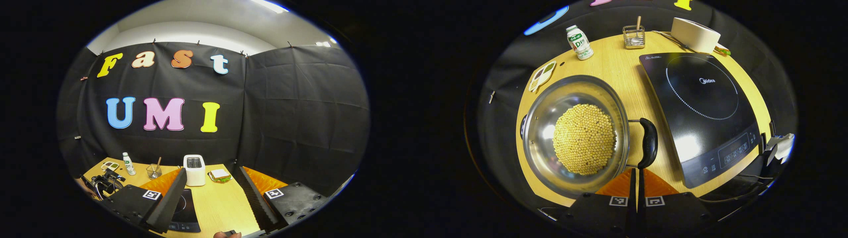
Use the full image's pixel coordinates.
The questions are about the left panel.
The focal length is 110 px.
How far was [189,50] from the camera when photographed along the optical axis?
3.083 feet

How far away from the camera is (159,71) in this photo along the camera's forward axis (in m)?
0.83

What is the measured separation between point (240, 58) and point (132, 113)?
1471 mm

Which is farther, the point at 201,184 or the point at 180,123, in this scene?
the point at 180,123

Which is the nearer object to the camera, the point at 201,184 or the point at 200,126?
the point at 201,184

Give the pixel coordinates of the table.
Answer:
(218, 205)

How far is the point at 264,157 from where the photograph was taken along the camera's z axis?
84.1 cm

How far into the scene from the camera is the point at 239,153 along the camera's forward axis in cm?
109.7

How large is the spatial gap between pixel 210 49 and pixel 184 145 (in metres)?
1.28

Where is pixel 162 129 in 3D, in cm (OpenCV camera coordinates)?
(-45.0, 8.5, 88.0)

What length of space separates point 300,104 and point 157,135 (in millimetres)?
1263

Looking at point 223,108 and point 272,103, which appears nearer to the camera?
point 272,103

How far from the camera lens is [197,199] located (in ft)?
1.32

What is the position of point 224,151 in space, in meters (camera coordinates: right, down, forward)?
(0.127, 0.360, 1.073)

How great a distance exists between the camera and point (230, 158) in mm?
1100

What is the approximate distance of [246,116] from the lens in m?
1.09

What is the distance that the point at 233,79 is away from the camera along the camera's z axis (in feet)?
3.60

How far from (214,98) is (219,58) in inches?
23.36
